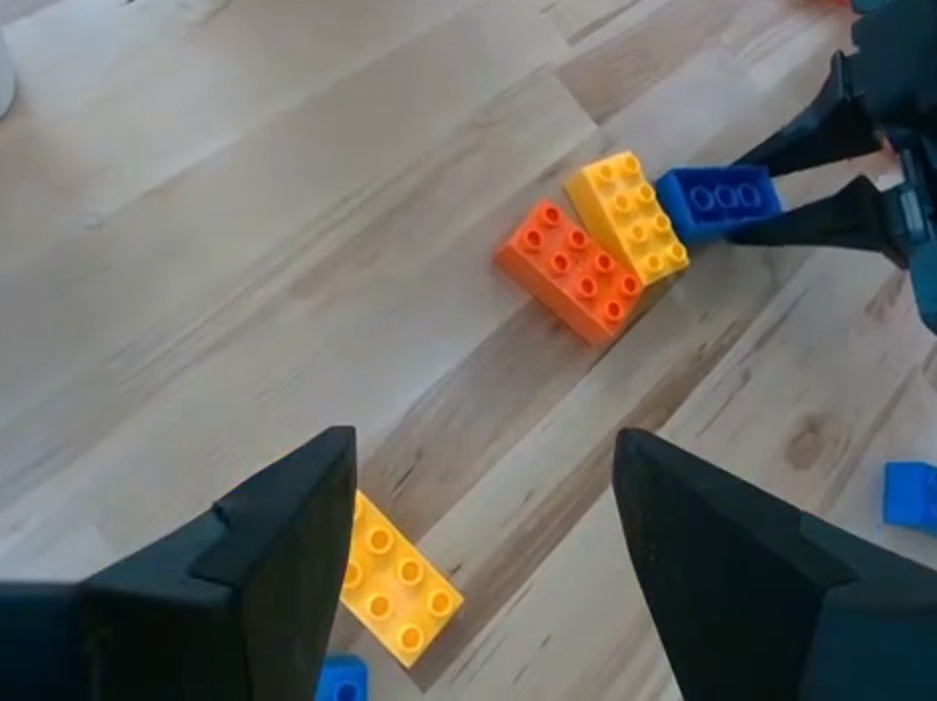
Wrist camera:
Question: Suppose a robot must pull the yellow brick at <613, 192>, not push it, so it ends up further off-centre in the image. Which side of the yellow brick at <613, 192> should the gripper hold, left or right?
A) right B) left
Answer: A)

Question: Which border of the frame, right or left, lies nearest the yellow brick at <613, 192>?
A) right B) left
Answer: A)

